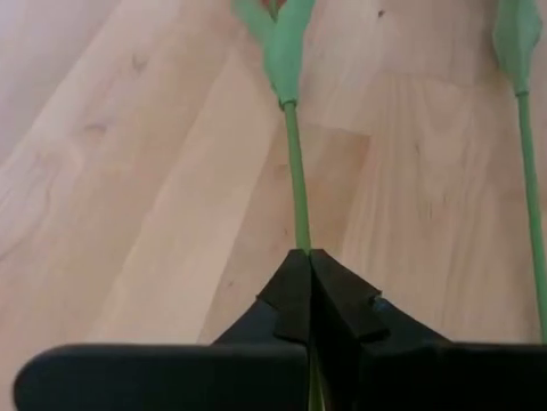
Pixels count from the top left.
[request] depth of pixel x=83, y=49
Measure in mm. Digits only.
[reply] 239
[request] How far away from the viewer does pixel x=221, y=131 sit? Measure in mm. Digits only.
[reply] 200
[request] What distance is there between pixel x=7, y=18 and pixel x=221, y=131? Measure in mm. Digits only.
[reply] 196
